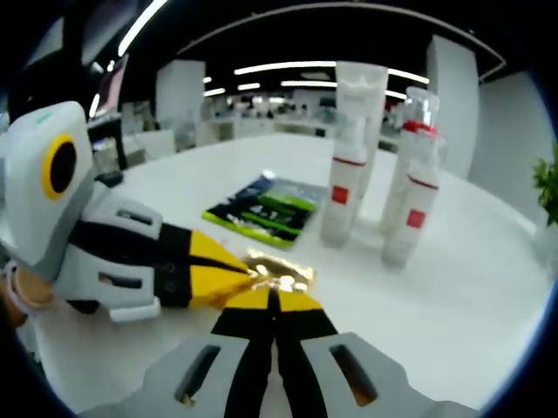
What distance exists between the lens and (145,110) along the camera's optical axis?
10.852 feet

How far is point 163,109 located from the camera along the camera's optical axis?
3309 mm

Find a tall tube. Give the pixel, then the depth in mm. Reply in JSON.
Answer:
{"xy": [362, 96], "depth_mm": 152}

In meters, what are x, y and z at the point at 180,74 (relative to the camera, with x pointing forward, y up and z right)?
(3.047, 3.127, -2.233)

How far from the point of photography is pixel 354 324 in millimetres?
105

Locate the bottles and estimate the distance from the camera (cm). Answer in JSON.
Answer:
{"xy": [410, 209], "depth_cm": 12.1}

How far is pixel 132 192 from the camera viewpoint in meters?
0.281

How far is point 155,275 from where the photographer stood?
0.083 m

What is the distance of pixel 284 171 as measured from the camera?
390 mm

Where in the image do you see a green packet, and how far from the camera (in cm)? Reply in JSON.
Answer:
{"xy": [266, 209], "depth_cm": 23.8}

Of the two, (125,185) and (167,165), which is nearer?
(125,185)

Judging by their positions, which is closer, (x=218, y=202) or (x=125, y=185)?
(x=218, y=202)

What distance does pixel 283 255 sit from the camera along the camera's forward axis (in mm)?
170

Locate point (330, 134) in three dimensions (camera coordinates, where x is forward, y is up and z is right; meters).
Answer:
(2.173, 0.943, 0.686)

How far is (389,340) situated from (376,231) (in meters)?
0.143

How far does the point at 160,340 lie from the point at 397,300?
18.4cm

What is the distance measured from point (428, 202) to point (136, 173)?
56.0 cm

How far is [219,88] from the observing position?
4295 millimetres

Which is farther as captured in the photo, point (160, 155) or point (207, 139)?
point (207, 139)

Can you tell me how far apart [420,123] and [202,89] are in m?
4.993

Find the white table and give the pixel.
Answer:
(453,305)
